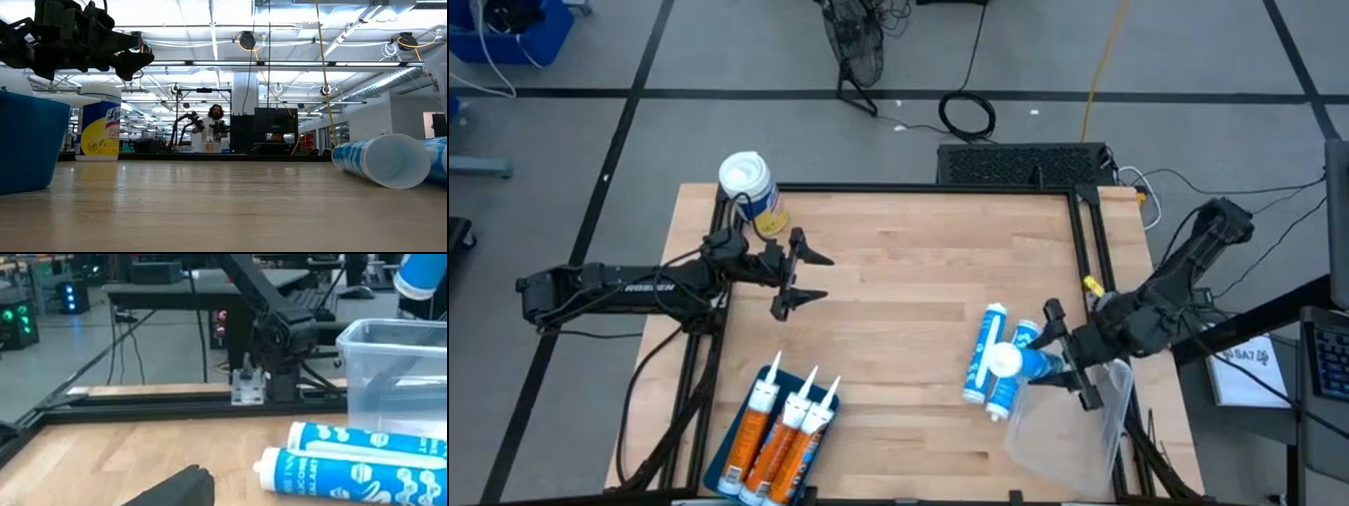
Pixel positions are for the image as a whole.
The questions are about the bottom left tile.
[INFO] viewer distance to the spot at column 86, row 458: 59 centimetres
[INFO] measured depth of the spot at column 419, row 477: 41 centimetres
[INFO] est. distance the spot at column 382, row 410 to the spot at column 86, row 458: 38 centimetres
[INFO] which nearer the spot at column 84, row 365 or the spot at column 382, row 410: The spot at column 382, row 410
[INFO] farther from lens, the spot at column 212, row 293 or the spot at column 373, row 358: The spot at column 212, row 293
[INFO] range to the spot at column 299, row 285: 100 centimetres
